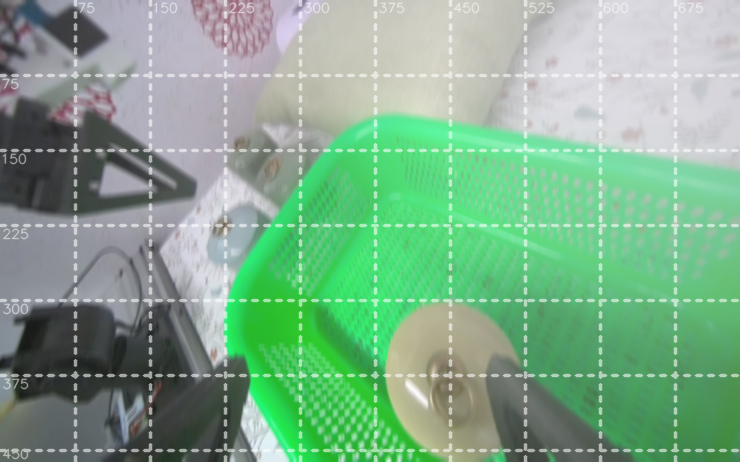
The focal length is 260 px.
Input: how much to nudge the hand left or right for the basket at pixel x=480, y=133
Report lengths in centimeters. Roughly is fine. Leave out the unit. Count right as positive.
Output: +9
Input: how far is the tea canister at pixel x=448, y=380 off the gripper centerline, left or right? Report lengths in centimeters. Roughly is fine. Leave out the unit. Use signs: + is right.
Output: +5
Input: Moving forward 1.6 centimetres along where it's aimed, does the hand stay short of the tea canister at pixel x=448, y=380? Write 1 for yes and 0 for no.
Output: 1
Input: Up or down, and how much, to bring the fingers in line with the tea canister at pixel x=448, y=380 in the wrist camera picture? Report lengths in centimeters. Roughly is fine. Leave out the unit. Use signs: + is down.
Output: +5
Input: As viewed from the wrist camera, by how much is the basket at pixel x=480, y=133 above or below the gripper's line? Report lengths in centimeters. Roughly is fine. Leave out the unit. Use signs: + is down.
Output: -6
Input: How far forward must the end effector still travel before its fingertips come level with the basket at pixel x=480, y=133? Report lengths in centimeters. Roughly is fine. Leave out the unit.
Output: 17
